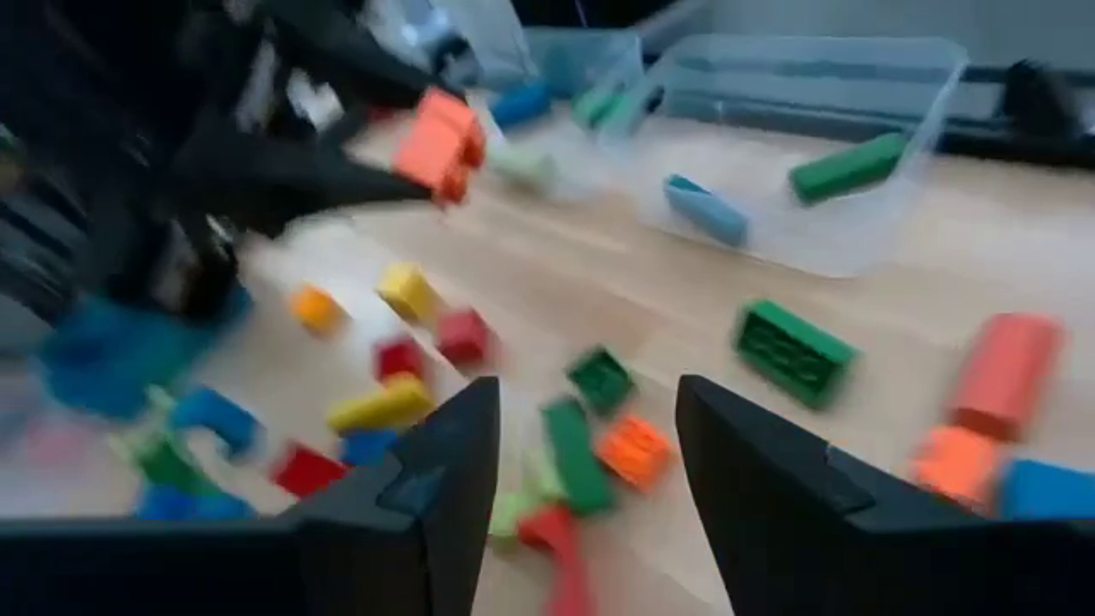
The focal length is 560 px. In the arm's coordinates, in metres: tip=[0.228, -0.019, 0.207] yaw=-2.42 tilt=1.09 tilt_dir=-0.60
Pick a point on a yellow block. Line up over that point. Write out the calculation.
Yellow block: pixel (394, 409)
Going straight down, the gripper lands at: (771, 608)
Offset right in the image ≈ -0.233 m
Offset up in the image ≈ 0.147 m
Image right, in the arm's axes = (cos(yaw), sin(yaw)) = (cos(-2.42), sin(-2.42)) = (-0.751, -0.661)
Image up, in the arm's axes = (-sin(yaw), cos(yaw)) = (0.661, -0.751)
Move = offset right × image right + offset up × image up = -0.233 × (-0.751, -0.661) + 0.147 × (0.661, -0.751) = (0.272, 0.044) m
Target = tip + move = (0.228, -0.019) + (0.272, 0.044) = (0.500, 0.025) m
Distance to move = √(0.272² + 0.044²) = 0.276 m
Lined up before moving (within 0.02 m)? 0.276 ≥ 0.02, so no
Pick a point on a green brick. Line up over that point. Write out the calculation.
Green brick: pixel (784, 348)
Going straight down, the gripper lands at: (771, 608)
Offset right in the image ≈ 0.040 m
Offset up in the image ≈ 0.129 m
Image right, in the arm's axes = (cos(yaw), sin(yaw)) = (cos(-2.42), sin(-2.42)) = (-0.751, -0.661)
Image up, in the arm's axes = (-sin(yaw), cos(yaw)) = (0.661, -0.751)
Move = offset right × image right + offset up × image up = 0.040 × (-0.751, -0.661) + 0.129 × (0.661, -0.751) = (0.055, -0.123) m
Target = tip + move = (0.228, -0.019) + (0.055, -0.123) = (0.283, -0.142) m
Distance to move = √(0.055² + (-0.123)²) = 0.135 m
Lined up before moving (within 0.02 m)? 0.135 ≥ 0.02, so no
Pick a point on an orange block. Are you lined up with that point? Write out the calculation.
Orange block: pixel (1013, 358)
Going straight down, the gripper lands at: (771, 608)
Offset right in the image ≈ 0.139 m
Offset up in the image ≈ 0.094 m
Image right, in the arm's axes = (cos(yaw), sin(yaw)) = (cos(-2.42), sin(-2.42)) = (-0.751, -0.661)
Image up, in the arm's axes = (-sin(yaw), cos(yaw)) = (0.661, -0.751)
Move = offset right × image right + offset up × image up = 0.139 × (-0.751, -0.661) + 0.094 × (0.661, -0.751) = (-0.042, -0.162) m
Target = tip + move = (0.228, -0.019) + (-0.042, -0.162) = (0.186, -0.181) m
Distance to move = √((-0.042)² + (-0.162)²) = 0.167 m
Lined up (within 0.02 m)? 0.167 ≥ 0.02, so no
